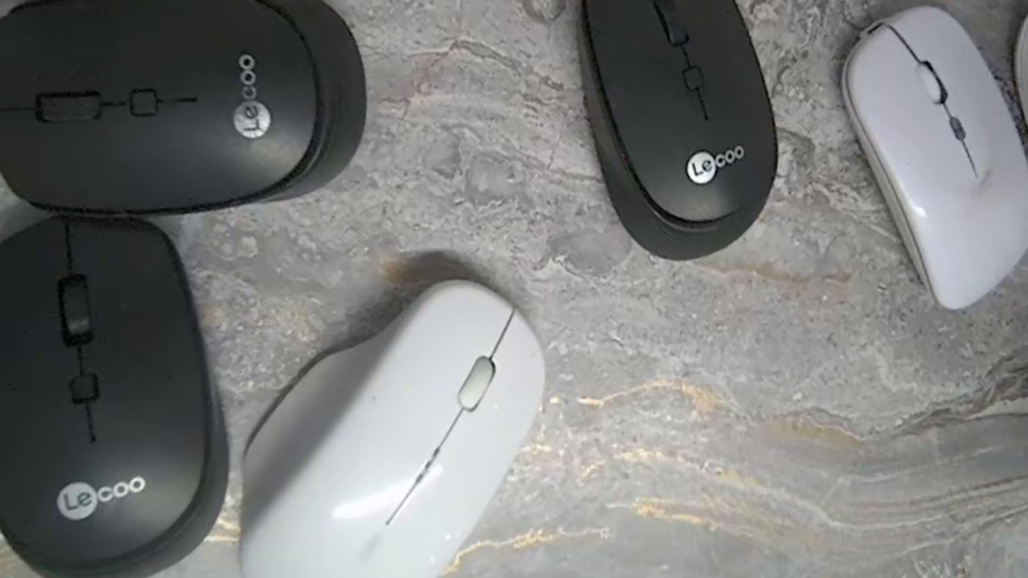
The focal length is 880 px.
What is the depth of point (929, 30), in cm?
31.7
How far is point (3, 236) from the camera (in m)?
0.24
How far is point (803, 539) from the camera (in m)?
0.34
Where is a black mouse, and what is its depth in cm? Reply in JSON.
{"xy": [156, 98], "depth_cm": 22.8}
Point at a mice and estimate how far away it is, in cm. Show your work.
Location: (383, 453)
Opposite edges: (298, 381), (474, 526)
Size in pixels = √((474 − 298)² + (526 − 381)²) = 228 px
Physical size ≈ 6.8 cm
Distance = focal length × physical size ÷ size in pixels = 880 × 6.8 ÷ 228 = 26.2 cm
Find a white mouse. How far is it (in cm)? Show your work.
Location: (941, 141)
Opposite edges: (890, 20), (1000, 279)
Size in pixels = √((1000 − 890)² + (279 − 20)²) = 281 px
Physical size ≈ 10.6 cm
Distance = focal length × physical size ÷ size in pixels = 880 × 10.6 ÷ 281 = 33.2 cm
